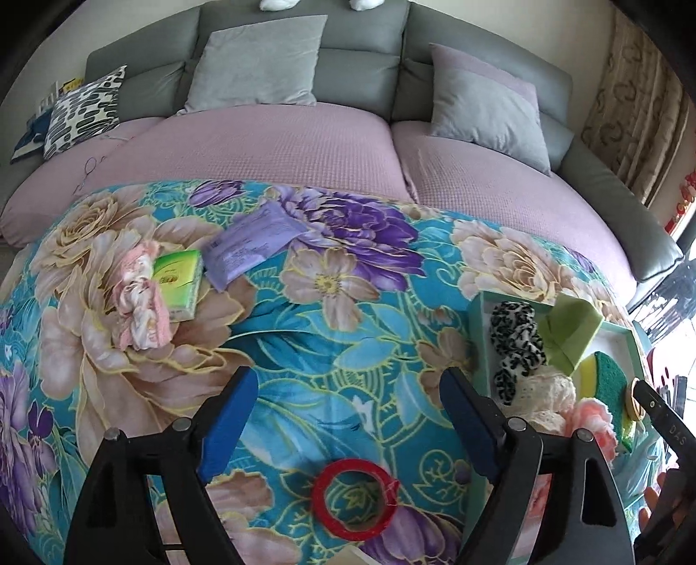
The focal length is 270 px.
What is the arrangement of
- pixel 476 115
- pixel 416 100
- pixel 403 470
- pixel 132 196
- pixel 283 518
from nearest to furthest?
pixel 283 518 → pixel 403 470 → pixel 132 196 → pixel 476 115 → pixel 416 100

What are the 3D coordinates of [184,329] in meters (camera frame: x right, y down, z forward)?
(-0.129, 0.024, 0.184)

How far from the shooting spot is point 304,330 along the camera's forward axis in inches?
7.92

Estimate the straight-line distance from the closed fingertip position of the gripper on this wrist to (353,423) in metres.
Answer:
0.059

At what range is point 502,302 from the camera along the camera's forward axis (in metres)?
0.199

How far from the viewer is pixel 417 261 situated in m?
0.261

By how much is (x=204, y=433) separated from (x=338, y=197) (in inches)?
11.94

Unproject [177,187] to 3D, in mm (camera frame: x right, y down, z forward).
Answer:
(-238, -157, 297)

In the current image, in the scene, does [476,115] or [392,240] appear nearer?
[392,240]

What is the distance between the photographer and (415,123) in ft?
2.197

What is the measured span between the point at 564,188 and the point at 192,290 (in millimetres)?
928

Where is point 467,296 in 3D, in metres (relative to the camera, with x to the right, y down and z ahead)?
(0.119, -0.003, 0.245)

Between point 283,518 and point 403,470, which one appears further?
point 403,470

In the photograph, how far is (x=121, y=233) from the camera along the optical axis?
228 millimetres

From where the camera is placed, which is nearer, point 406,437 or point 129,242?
point 406,437

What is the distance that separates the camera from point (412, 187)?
0.424m

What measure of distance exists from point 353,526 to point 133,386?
0.617 feet

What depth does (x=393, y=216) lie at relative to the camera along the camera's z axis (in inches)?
11.89

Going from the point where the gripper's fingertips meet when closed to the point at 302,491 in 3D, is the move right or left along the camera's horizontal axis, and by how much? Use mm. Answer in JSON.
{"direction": "left", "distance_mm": 27}

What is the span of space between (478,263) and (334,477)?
0.846ft

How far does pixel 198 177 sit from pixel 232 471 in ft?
1.230

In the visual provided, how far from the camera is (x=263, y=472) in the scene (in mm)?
137

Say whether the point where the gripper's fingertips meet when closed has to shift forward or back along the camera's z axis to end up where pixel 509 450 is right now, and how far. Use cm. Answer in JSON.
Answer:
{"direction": "back", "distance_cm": 7.0}

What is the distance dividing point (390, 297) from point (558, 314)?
0.169 metres

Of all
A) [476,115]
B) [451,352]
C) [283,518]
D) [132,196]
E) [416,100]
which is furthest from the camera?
[416,100]

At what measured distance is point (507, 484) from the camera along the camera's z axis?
0.046 meters

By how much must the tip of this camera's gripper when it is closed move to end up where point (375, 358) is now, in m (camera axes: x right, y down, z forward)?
(0.022, 0.009, 0.065)
